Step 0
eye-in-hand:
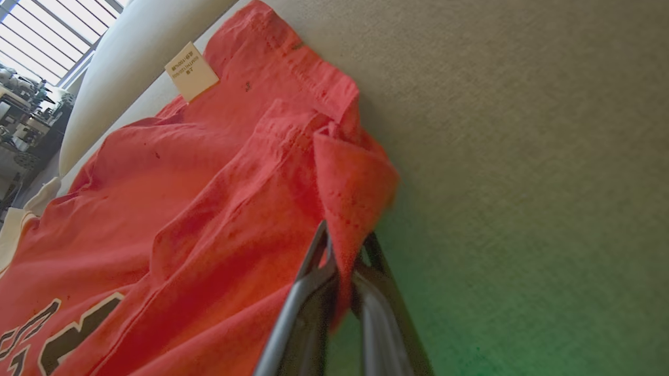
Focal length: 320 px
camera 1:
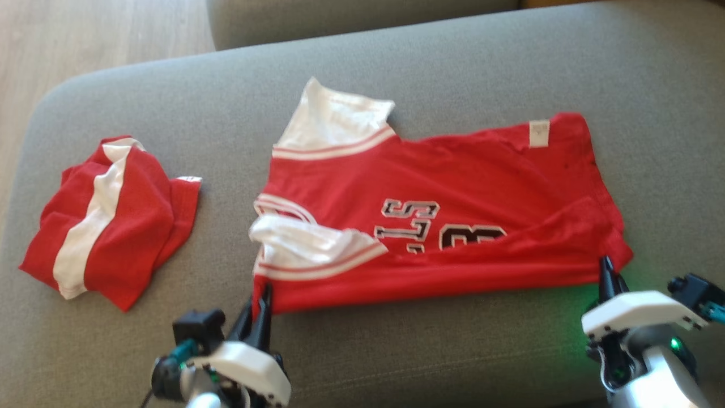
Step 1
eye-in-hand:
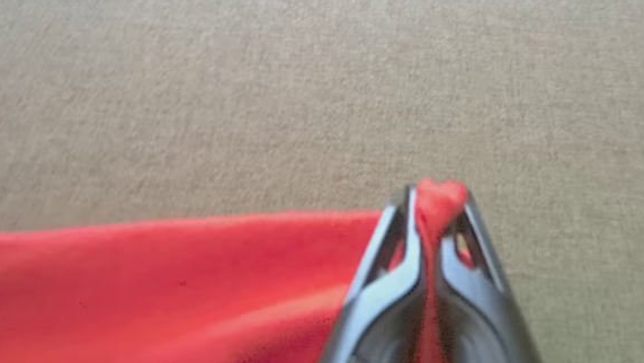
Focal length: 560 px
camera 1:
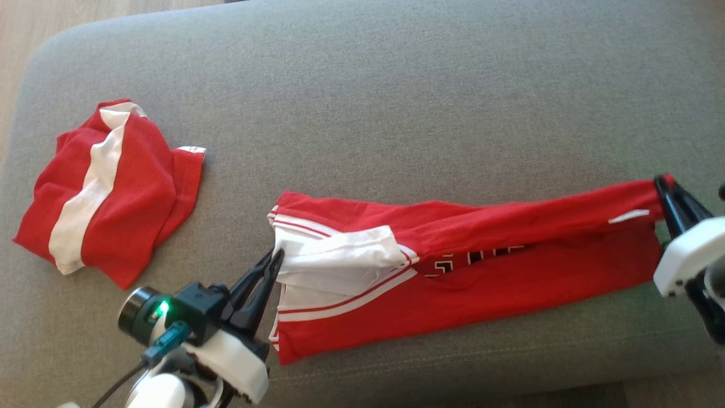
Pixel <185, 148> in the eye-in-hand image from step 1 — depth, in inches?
8.4
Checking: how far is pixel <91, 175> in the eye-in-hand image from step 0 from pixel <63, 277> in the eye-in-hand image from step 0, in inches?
2.7
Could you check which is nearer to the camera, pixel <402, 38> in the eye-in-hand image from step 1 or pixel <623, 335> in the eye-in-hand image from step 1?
pixel <623, 335> in the eye-in-hand image from step 1
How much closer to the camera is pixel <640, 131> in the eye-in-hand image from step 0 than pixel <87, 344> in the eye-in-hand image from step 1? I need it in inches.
2.5
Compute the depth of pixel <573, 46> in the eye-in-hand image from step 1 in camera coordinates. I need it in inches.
9.0
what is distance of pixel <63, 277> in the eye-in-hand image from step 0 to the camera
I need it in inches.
7.3
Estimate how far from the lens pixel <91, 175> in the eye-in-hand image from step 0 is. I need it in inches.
8.7
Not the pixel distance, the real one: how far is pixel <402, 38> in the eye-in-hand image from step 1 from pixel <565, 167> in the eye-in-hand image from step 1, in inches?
3.4
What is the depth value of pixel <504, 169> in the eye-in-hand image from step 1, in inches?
7.8
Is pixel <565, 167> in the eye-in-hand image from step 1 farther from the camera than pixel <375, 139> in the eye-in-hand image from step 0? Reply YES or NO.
YES.
